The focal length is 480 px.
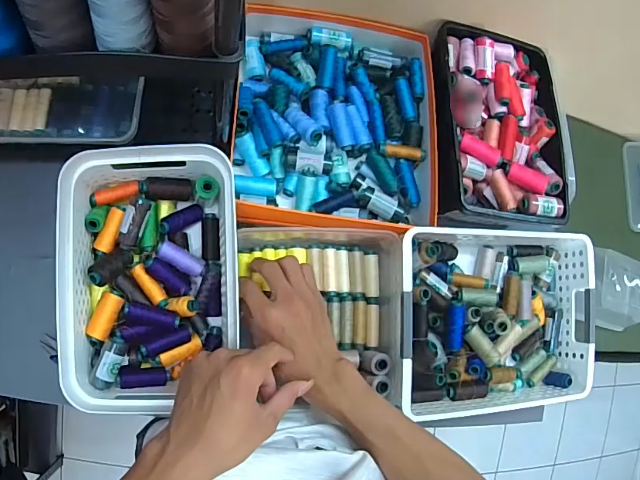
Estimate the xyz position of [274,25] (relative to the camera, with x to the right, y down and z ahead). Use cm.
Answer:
(-4.5, -27.5, 56.5)

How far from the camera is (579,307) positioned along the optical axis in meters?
0.584

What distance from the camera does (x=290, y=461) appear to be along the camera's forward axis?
0.376 m

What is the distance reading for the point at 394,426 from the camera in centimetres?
44.0

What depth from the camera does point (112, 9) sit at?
24.8 centimetres

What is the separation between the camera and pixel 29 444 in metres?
1.071

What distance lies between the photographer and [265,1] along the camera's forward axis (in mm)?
500

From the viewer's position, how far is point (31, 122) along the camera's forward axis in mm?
429

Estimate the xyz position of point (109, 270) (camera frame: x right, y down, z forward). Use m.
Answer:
(-0.216, 0.030, 0.456)

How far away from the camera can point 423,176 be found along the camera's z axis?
57.4cm

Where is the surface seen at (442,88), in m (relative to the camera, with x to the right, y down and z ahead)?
(0.153, -0.178, 0.539)

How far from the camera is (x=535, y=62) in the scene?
599 mm
